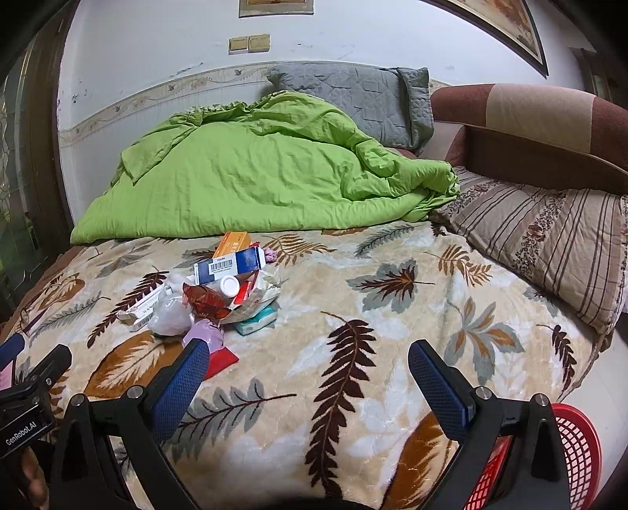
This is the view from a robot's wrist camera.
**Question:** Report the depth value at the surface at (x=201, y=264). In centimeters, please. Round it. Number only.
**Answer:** 34

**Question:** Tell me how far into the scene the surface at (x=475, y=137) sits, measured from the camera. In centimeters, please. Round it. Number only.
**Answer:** 64

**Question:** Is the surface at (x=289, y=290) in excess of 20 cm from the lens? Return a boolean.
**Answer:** True

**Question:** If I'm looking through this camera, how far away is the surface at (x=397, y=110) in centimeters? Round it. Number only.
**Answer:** 75

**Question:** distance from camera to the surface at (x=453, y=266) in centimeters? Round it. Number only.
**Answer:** 40

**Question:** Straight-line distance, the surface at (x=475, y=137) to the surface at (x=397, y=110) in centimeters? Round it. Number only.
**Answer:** 33

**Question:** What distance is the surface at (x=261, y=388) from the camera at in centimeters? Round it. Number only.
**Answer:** 22

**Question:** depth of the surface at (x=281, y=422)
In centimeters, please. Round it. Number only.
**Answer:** 19

